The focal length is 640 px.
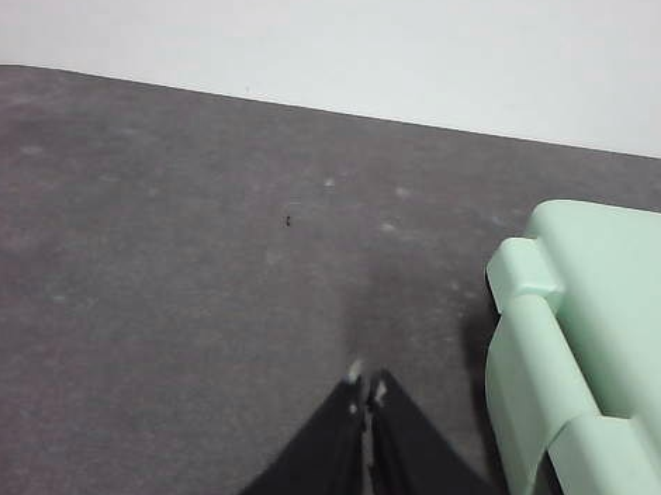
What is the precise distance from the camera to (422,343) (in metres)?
0.364

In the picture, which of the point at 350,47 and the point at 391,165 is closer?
the point at 391,165

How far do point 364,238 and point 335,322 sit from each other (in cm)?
10.7

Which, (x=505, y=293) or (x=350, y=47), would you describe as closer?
(x=505, y=293)

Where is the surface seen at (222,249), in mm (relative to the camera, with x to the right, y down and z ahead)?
(-70, 1, 422)

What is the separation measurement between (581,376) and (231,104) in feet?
1.716

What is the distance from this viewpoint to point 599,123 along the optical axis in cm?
70.7

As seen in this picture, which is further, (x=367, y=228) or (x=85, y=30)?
(x=85, y=30)

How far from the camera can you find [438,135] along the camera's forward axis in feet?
2.252

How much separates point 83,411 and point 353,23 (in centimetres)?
49.1

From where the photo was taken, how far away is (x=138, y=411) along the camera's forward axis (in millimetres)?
294

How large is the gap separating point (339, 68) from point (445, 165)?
16.5cm

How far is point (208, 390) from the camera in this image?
1.020 ft

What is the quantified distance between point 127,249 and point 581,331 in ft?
0.905

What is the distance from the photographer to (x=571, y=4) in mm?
641

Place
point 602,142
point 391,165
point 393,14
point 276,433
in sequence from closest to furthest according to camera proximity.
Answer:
point 276,433
point 391,165
point 393,14
point 602,142

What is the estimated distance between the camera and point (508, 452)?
27.1 cm

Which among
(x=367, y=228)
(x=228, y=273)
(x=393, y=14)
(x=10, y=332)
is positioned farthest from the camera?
(x=393, y=14)

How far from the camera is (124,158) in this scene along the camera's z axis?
0.524 meters

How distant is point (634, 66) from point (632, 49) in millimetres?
19

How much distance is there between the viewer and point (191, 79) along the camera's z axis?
2.259ft

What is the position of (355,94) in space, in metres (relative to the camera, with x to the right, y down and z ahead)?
(0.027, -0.167, 0.695)

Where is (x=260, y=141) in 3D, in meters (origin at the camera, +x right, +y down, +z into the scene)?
(-0.065, -0.099, 0.601)
